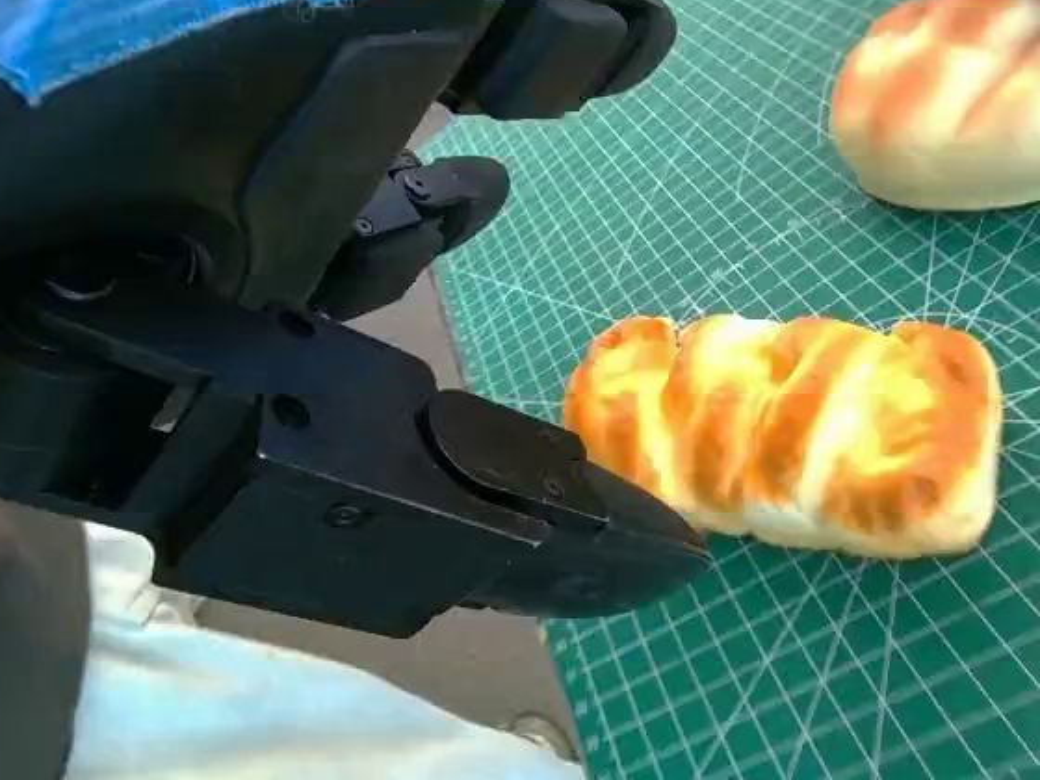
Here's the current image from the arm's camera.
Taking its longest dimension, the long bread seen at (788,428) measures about ten centimetres.
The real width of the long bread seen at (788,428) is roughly six centimetres.
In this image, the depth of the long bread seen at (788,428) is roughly seventeen centimetres.
